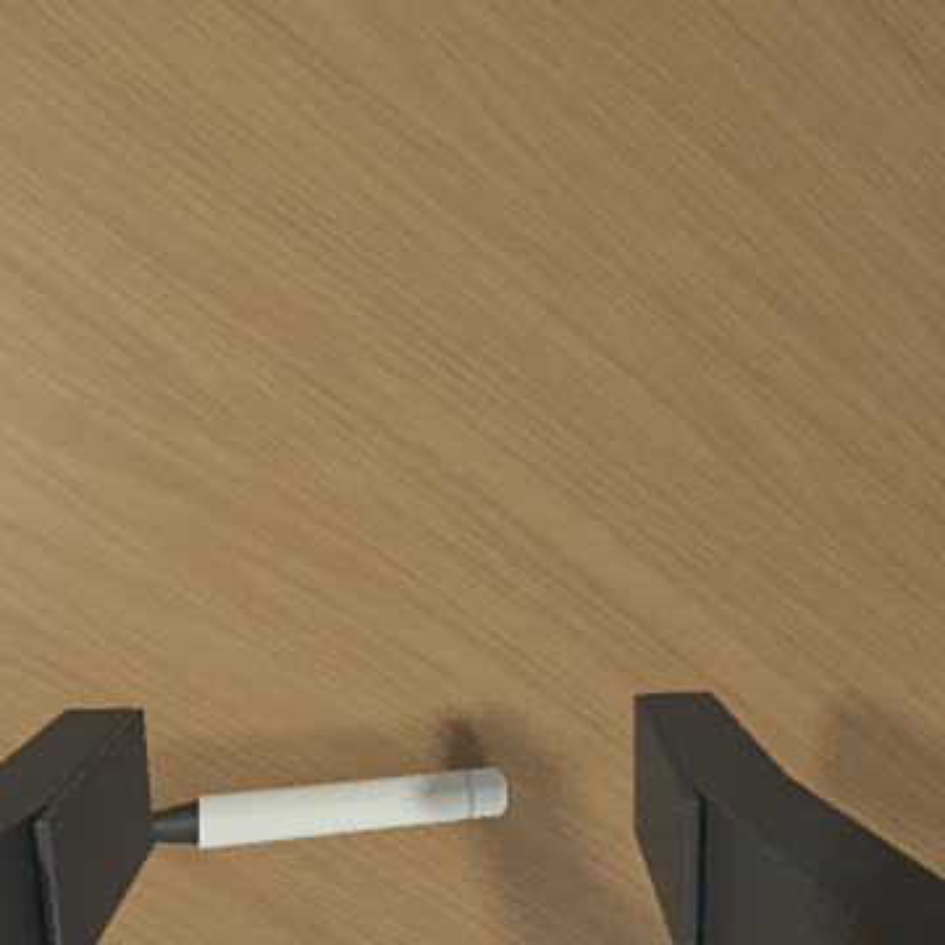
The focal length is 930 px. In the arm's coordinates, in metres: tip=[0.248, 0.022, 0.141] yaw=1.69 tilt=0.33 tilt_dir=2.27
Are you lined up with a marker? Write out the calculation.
Marker: pixel (332, 809)
Going straight down, the gripper lands at: (303, 651)
Offset right in the picture: about 0.005 m
Offset up in the picture: about -0.035 m
Picture right, in the arm's axes = (cos(yaw), sin(yaw)) = (cos(1.69), sin(1.69)) = (-0.119, 0.993)
Picture up, in the arm's axes = (-sin(yaw), cos(yaw)) = (-0.993, -0.119)
Move = offset right * picture right + offset up * picture up = 0.005 * (-0.119, 0.993) + (-0.035) * (-0.993, -0.119) = (0.034, 0.009) m
New position = tip + move = (0.248, 0.022) + (0.034, 0.009) = (0.282, 0.031) m
Length of the move = sqrt(0.034^2 + 0.009^2) = 0.035 m
Lined up (within 0.02 m)? 0.035 >= 0.02, so no
